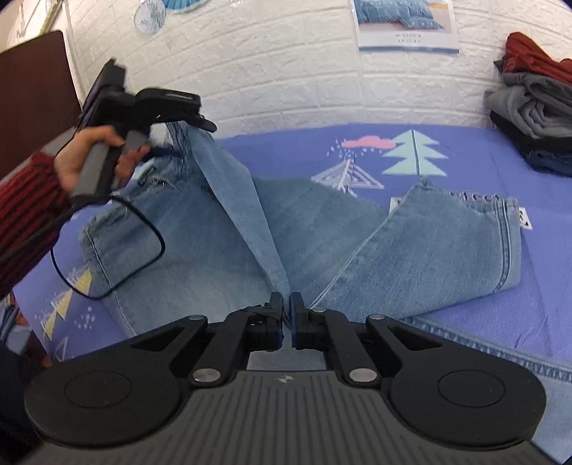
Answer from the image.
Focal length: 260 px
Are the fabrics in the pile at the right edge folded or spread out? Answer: Folded and stacked
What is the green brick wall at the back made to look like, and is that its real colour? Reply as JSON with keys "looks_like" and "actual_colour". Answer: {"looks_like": "brick", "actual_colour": "white"}
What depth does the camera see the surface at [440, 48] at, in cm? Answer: about 34.7 centimetres
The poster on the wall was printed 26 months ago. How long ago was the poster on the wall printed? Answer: The poster on the wall was printed 26 months ago.
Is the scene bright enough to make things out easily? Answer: Yes, the scene is brightly and fairly evenly lit.
